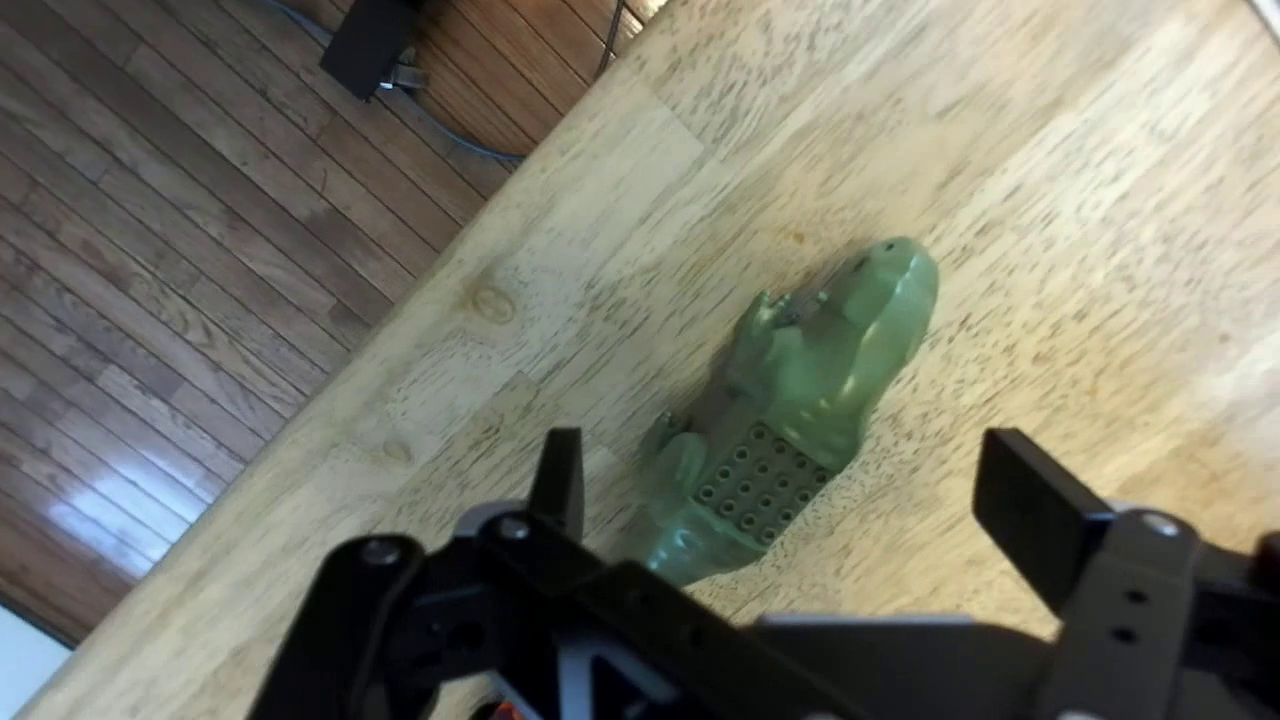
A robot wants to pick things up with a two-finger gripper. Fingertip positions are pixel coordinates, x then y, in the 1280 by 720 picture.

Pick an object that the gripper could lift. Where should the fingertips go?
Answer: [[675, 357], [867, 465]]

